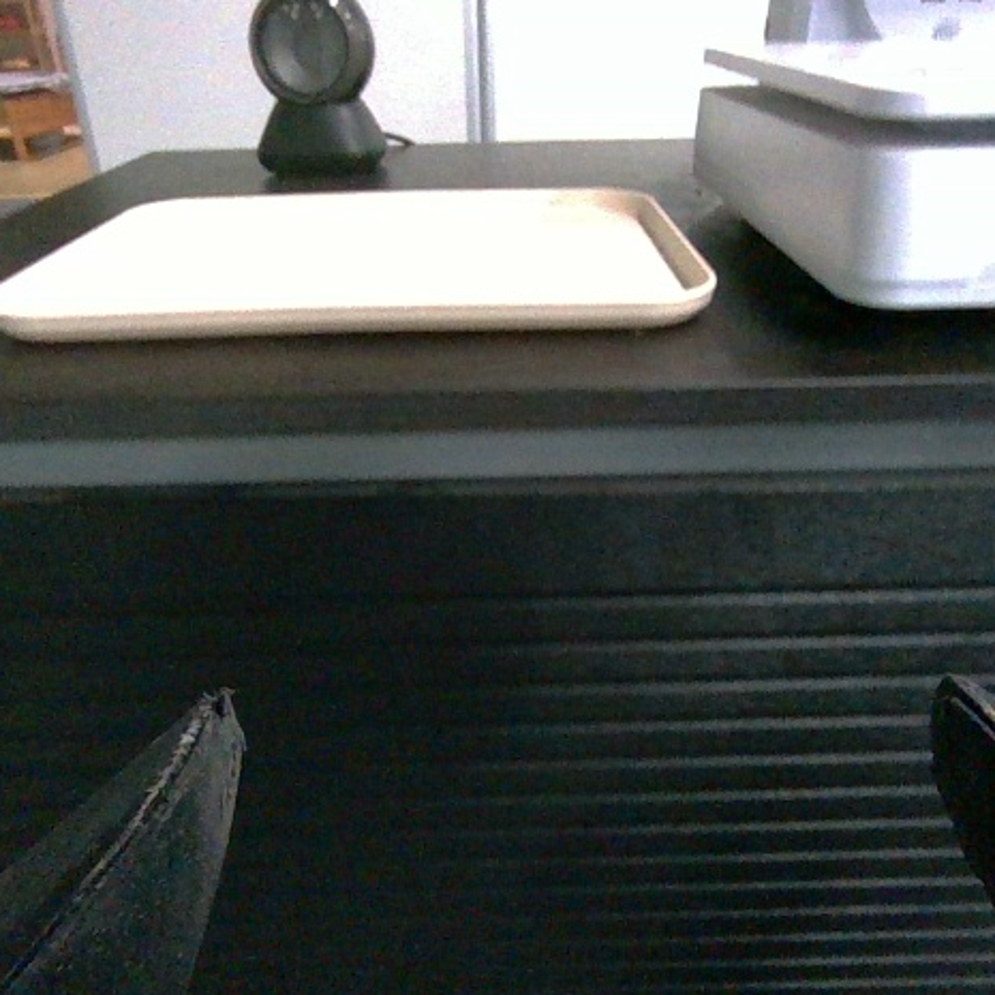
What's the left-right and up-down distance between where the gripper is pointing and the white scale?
0.149 m right, 0.024 m up.
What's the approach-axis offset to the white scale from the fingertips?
0.223 m.
